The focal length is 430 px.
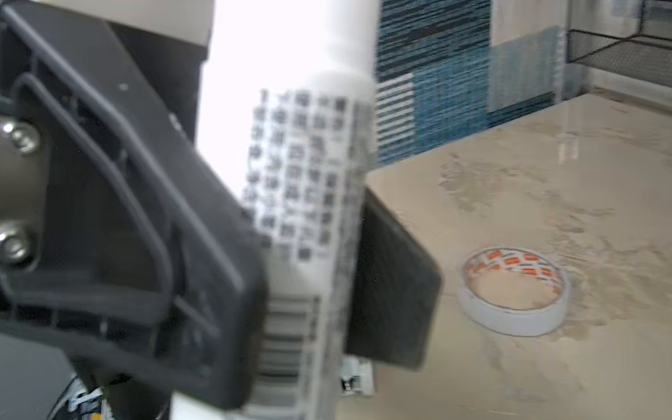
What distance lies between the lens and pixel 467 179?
0.637 meters

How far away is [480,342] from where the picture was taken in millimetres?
427

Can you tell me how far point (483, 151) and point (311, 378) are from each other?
26.74 inches

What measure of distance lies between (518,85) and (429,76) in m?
0.181

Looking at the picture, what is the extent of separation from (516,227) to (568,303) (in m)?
0.112

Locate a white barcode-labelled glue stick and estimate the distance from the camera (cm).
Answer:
[300,133], 5.2 cm

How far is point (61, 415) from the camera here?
383 mm

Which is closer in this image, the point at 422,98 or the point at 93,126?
the point at 93,126

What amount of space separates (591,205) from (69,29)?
594 mm

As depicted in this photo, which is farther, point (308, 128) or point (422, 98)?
point (422, 98)

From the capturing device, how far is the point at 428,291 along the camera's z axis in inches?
2.53

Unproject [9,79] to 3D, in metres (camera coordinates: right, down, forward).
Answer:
(-0.064, -0.024, 0.073)

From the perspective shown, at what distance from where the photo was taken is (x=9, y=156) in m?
0.076

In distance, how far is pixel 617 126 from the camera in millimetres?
705

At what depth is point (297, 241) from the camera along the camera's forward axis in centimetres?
5.3

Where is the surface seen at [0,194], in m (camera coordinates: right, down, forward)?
(-0.069, -0.003, 0.077)

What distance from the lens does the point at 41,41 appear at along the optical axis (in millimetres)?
64

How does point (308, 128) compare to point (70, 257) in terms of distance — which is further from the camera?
point (70, 257)
